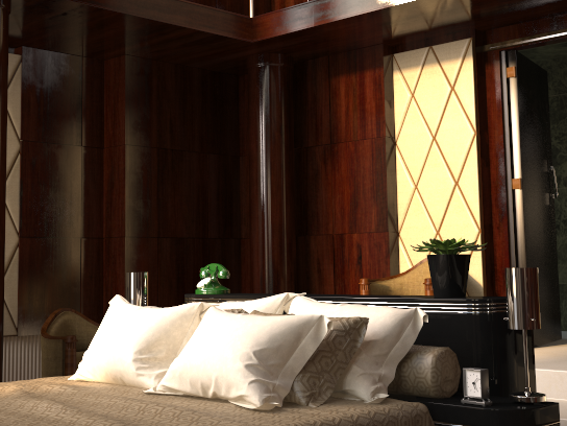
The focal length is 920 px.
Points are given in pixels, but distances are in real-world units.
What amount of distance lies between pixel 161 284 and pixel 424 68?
2252mm

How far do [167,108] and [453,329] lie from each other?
12.3 ft

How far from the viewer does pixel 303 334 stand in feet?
8.94

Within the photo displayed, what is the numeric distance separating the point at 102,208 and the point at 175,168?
1.88 feet

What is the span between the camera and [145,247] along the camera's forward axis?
20.2 ft

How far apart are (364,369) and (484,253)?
2.91m

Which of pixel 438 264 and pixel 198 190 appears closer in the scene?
pixel 438 264

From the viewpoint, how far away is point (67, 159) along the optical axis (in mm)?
6027

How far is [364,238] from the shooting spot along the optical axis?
19.8 feet

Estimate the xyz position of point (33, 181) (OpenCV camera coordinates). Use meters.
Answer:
(-1.59, -0.20, 5.84)

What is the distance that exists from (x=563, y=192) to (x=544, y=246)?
1.13 m

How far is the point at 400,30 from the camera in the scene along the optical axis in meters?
5.66

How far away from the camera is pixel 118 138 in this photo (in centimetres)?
614

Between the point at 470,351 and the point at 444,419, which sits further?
the point at 470,351

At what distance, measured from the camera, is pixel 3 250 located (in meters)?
4.68

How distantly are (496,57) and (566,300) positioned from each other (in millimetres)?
2142

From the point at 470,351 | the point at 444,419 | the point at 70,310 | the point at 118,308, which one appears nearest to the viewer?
the point at 444,419

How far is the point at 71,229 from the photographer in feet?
19.8

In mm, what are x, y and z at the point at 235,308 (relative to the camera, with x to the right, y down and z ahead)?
(-178, 347, 3406)

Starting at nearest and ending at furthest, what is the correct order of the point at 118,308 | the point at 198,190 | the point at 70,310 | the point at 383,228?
the point at 118,308 → the point at 70,310 → the point at 383,228 → the point at 198,190

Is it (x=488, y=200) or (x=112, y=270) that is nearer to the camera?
(x=488, y=200)

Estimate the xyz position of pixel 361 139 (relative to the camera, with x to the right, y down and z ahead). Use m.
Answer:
(0.51, -0.48, 6.07)

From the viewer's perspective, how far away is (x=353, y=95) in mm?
6124
